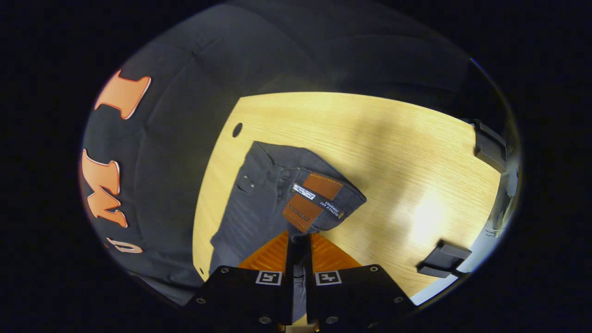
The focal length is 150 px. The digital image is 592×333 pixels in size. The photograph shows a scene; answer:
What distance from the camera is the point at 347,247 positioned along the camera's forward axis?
0.561ft

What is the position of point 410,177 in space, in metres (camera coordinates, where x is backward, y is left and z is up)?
(-0.150, -0.147, -0.010)

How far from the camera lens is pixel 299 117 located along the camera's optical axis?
27.9cm

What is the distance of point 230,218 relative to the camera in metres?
0.324

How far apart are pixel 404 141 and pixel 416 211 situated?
4.25 inches

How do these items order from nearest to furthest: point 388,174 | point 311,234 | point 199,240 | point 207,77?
1. point 311,234
2. point 388,174
3. point 207,77
4. point 199,240

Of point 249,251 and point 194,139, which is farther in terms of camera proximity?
point 194,139

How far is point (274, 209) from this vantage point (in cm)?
24.3

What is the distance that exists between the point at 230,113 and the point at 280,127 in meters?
0.351

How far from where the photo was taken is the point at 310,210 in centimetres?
13.4

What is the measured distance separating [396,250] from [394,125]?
198 mm

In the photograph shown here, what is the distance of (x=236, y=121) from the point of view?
0.450 m

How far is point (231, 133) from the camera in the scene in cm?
44.3

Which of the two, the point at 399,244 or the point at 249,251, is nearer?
the point at 399,244

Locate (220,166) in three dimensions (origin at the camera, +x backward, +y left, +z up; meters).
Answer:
(-0.433, 0.248, 0.015)

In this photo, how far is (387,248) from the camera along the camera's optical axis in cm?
14.0

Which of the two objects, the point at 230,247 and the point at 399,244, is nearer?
the point at 399,244

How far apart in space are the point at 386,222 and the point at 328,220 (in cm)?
9.3

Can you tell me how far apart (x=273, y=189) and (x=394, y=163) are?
20.0 centimetres

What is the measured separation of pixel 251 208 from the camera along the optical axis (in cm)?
28.1

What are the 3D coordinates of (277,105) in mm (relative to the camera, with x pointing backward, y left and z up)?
(-333, 49, 183)

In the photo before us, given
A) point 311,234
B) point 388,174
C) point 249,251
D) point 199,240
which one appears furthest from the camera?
point 199,240

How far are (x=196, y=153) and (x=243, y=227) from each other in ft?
1.266
